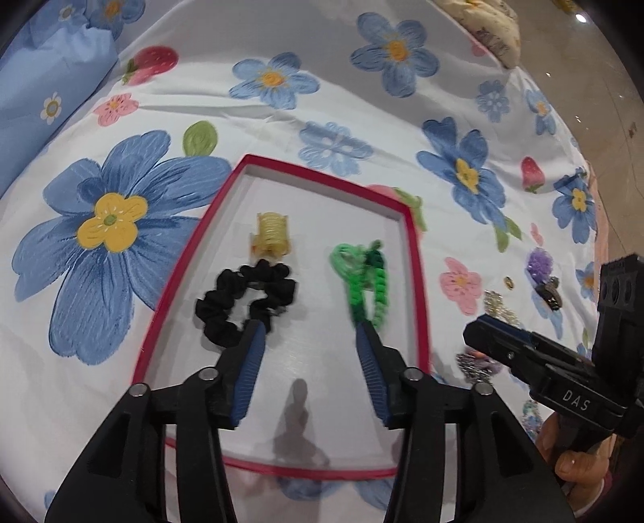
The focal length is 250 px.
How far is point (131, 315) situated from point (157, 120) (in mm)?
278

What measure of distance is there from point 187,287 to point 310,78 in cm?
37.8

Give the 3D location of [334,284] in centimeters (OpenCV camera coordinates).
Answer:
(2.2, 1.9, 22.9)

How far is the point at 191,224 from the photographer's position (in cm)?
21.4

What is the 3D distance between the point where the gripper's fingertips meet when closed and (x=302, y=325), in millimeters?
70

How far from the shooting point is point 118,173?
0.689 ft

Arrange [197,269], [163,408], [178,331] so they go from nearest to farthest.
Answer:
1. [163,408]
2. [178,331]
3. [197,269]

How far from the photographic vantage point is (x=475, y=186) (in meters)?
0.435

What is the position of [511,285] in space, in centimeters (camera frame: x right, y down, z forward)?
(33.0, 3.5, 30.7)

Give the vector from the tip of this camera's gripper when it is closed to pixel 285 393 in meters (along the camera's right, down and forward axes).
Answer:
(-0.018, 0.059, 0.033)

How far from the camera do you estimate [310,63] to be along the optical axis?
0.319m

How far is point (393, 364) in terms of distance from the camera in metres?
0.084

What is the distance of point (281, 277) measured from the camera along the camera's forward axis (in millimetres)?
198

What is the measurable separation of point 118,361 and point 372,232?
0.282 meters

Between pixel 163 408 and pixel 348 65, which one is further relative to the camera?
pixel 348 65

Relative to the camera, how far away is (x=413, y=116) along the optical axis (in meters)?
0.387

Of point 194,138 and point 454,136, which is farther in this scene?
point 454,136

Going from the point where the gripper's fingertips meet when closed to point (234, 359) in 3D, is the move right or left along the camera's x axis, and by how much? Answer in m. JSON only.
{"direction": "left", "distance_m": 0.029}

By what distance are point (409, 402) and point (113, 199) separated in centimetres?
29.8

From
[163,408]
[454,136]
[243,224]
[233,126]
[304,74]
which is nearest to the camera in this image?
[163,408]

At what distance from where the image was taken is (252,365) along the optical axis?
0.094 m

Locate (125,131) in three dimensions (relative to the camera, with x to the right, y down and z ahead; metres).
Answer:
(-0.257, -0.185, 0.236)

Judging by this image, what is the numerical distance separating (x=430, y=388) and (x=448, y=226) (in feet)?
1.054

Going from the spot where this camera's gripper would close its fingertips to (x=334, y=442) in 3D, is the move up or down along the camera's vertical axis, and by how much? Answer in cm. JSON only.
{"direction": "down", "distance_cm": 9.7}

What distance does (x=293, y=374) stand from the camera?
0.174m

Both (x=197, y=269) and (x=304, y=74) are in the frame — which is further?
(x=304, y=74)

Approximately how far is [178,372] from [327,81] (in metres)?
0.455
